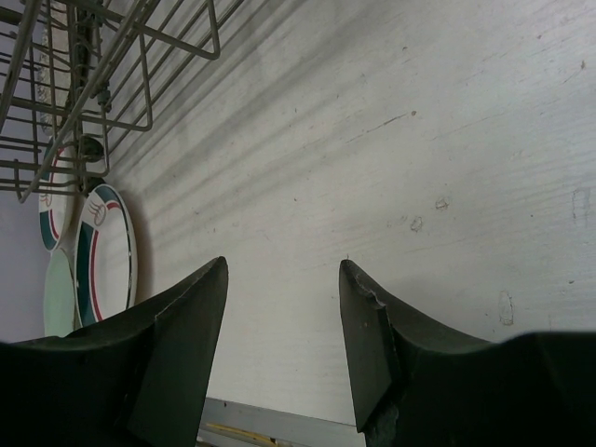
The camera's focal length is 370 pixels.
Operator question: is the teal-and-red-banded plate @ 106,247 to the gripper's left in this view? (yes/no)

Yes.

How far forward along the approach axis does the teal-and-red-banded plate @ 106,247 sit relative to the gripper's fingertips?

7.6 inches.

